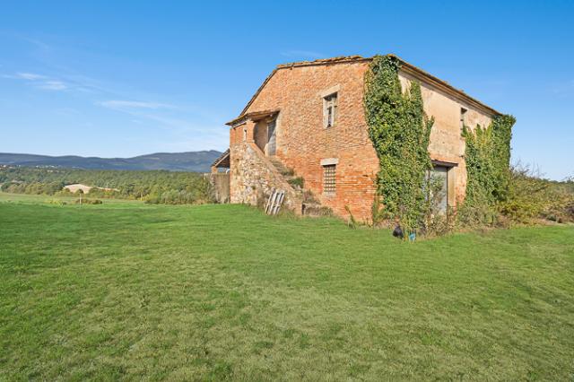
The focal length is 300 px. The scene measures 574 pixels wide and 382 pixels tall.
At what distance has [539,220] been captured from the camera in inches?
620

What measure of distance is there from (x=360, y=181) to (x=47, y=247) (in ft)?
31.2

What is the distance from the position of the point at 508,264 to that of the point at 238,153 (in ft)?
43.9

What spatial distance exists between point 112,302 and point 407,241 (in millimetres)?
7846

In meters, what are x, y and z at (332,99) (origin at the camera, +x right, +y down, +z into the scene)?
(1.97, -3.99, 13.18)

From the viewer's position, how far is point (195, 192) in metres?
26.2

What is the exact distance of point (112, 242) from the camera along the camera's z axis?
24.5 feet

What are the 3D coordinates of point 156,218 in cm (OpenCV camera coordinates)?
(-509, 107, 1184)

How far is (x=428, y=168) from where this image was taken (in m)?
11.9

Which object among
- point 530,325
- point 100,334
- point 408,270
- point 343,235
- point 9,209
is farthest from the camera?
point 9,209

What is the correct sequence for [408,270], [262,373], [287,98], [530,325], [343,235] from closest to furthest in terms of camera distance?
[262,373] → [530,325] → [408,270] → [343,235] → [287,98]

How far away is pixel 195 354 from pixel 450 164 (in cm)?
1388

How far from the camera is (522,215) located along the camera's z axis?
48.6ft

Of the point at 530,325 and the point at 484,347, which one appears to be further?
the point at 530,325

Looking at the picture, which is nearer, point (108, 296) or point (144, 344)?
point (144, 344)

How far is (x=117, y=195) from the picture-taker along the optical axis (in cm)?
3144

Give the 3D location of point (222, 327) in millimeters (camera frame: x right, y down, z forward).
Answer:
(-734, 1566, 3473)

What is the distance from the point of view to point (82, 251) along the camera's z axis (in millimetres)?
6488

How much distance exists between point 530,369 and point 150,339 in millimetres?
3822

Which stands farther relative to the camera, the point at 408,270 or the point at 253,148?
the point at 253,148

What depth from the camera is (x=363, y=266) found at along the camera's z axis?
631 centimetres

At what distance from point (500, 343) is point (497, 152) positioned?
1617 cm

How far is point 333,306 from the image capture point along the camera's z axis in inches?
167
